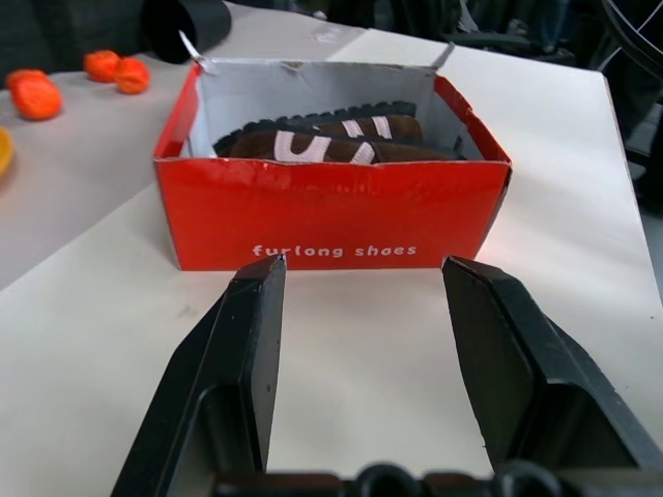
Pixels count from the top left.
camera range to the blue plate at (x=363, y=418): not in frame
the open red shoebox at (x=329, y=217) z-depth: 9.2 inches
measured depth of the spot at (x=599, y=271): 11.1 inches
